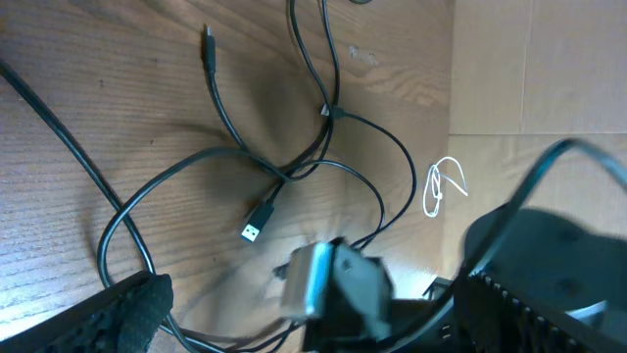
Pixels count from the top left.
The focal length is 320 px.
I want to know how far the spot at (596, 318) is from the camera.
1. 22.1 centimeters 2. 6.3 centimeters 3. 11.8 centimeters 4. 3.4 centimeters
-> 3
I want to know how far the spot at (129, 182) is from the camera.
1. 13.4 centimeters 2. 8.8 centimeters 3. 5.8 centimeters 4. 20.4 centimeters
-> 4
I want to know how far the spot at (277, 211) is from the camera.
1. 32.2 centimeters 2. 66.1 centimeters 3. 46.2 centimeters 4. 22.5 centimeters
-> 1
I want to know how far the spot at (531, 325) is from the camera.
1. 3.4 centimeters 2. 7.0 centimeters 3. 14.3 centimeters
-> 2
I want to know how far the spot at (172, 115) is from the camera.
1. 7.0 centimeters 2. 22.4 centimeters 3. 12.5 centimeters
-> 2
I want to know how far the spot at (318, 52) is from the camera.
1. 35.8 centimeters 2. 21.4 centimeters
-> 1
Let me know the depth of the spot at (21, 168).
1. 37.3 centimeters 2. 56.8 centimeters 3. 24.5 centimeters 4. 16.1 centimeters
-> 4
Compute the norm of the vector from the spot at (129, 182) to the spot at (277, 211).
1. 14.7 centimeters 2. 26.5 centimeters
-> 1
